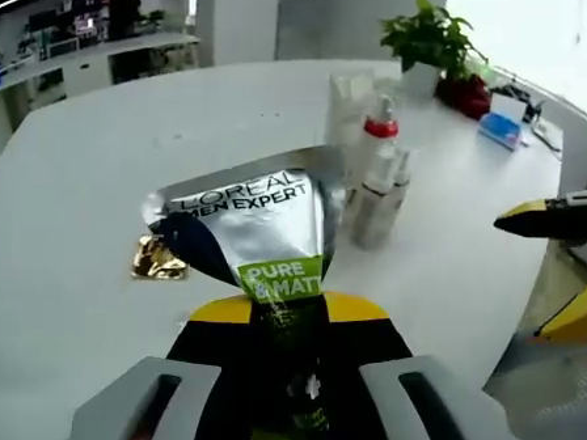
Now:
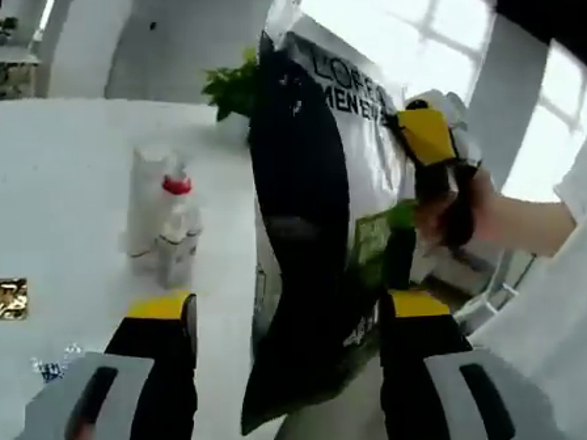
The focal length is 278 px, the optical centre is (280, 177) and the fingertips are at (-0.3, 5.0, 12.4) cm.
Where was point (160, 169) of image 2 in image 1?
[360, 109]
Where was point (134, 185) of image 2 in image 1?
[331, 127]
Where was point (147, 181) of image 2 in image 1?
[346, 122]
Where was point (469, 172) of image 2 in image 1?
out of view
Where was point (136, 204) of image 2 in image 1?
[335, 149]
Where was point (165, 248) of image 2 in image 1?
[369, 199]
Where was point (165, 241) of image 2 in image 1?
[369, 192]
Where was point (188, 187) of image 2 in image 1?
[394, 130]
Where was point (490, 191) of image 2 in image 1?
out of view
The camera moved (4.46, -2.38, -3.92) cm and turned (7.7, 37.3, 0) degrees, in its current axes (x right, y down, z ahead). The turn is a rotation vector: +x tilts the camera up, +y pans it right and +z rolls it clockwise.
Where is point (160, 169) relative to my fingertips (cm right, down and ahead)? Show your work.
In image 1: (360, 109)
Lens distortion: too large to triangulate
Depth ≈ 30.1 cm
Right of the camera ≈ -13.9 cm
Down from the camera ≈ -0.9 cm
From the fingertips = (right, down, depth) - fingertips = (-13.9, -0.9, 30.1) - (-0.3, 5.0, 12.4) = (-13.6, -5.9, 17.7) cm
Would the fingertips close on that exact spot? no
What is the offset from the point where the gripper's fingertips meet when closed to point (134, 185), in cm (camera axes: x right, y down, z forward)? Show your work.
In image 1: (331, 127)
Lens distortion: too large to triangulate
Depth ≈ 27.9 cm
Right of the camera ≈ -16.2 cm
Down from the camera ≈ 0.9 cm
From the fingertips = (right, down, depth) - fingertips = (-16.2, 0.9, 27.9) - (-0.3, 5.0, 12.4) = (-15.9, -4.1, 15.5) cm
Would the fingertips close on that exact spot? no
